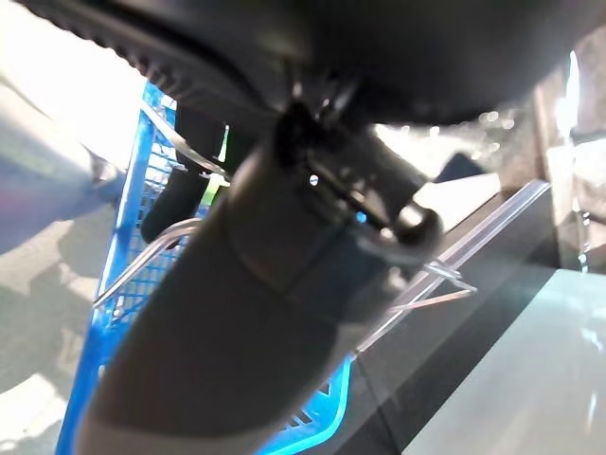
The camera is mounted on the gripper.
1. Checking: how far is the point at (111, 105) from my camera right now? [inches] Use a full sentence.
The estimated depth of the point at (111, 105) from the camera is 19 inches.
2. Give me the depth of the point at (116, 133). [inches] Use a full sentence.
Looking through the camera, the point at (116, 133) is about 19 inches away.
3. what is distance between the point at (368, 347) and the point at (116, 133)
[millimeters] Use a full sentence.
Measured in 3D, the distance from the point at (368, 347) to the point at (116, 133) is 602 millimeters.
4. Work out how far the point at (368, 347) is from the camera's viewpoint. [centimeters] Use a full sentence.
The point at (368, 347) has a depth from the camera of 58 centimeters.
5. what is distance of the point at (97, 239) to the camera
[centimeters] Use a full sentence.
Along the camera's viewing axis, the point at (97, 239) is 47 centimeters out.
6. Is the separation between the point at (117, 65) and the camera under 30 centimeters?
no
